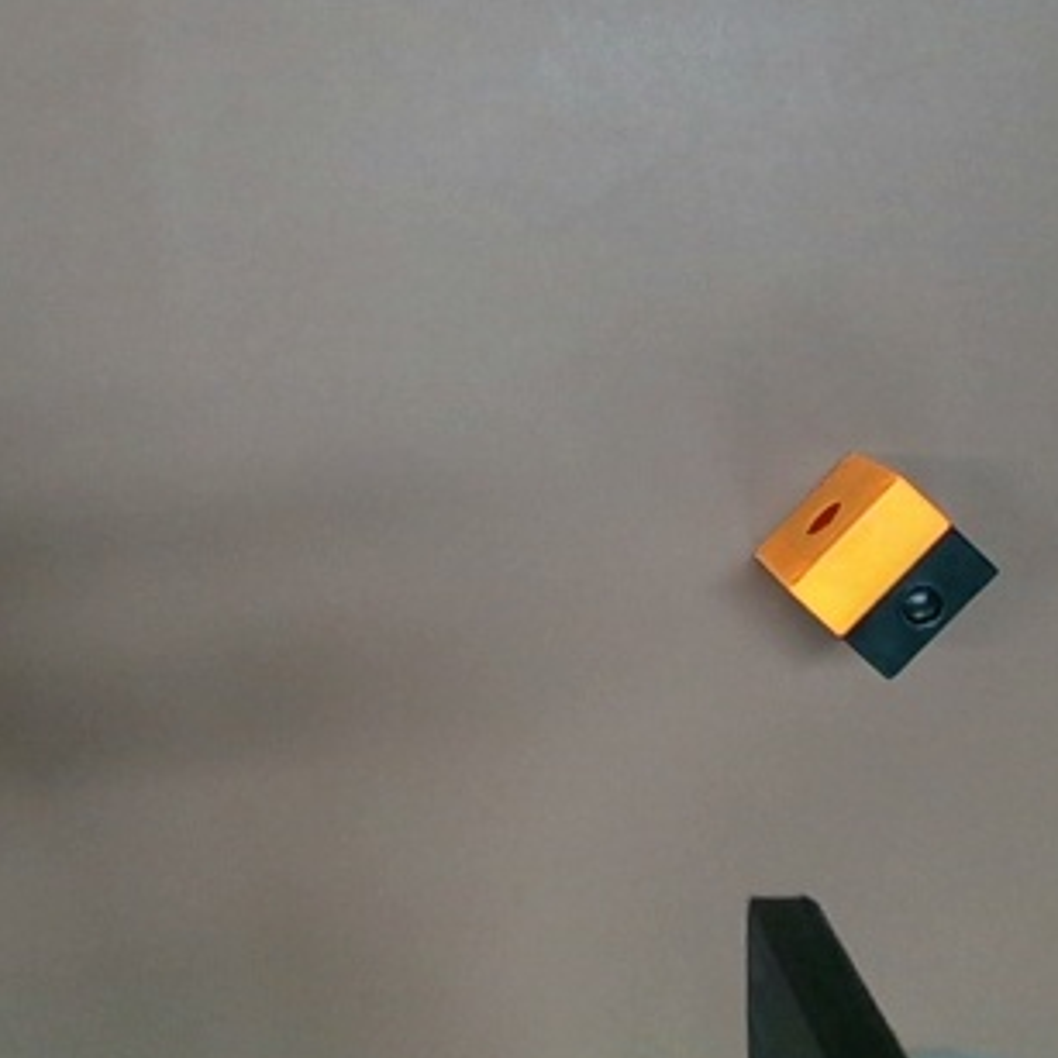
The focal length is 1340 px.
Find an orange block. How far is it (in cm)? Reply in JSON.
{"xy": [866, 522], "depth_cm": 58.9}
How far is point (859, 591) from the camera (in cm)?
59.3
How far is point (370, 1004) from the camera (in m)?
0.708
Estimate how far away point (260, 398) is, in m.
0.659
